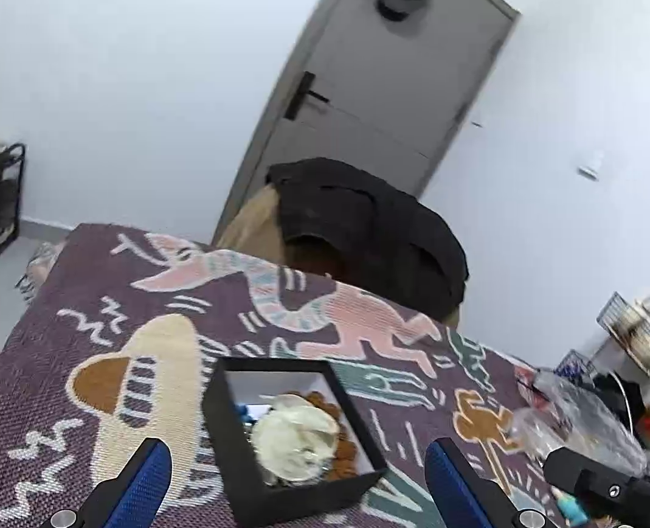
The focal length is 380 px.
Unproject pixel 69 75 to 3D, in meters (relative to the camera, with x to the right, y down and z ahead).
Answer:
(-1.046, -0.891, 1.193)

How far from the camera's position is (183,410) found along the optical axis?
0.885 ft

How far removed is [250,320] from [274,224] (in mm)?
287

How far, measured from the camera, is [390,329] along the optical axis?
1.801 ft

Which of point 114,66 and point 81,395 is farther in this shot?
point 114,66

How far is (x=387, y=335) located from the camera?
1.777 ft

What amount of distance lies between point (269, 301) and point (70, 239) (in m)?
0.268

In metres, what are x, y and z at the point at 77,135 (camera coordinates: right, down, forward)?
(-1.060, -0.635, 1.336)

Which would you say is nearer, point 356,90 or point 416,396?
point 416,396

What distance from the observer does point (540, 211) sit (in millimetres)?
1211

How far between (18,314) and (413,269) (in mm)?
1385

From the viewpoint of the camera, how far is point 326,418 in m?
0.270

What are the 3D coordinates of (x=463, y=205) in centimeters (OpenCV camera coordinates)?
(61.8, -28.0, 160.4)

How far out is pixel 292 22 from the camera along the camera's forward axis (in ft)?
4.510

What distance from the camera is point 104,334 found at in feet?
0.969

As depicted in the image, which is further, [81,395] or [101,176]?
[101,176]

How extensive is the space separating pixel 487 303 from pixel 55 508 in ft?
4.598

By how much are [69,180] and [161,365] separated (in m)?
1.596

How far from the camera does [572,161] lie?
3.664ft

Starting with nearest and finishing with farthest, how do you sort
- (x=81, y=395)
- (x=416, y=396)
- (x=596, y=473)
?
(x=596, y=473)
(x=81, y=395)
(x=416, y=396)

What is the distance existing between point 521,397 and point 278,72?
1492 millimetres

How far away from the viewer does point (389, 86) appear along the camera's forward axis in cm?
160.3

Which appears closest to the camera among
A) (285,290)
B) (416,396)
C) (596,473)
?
(596,473)
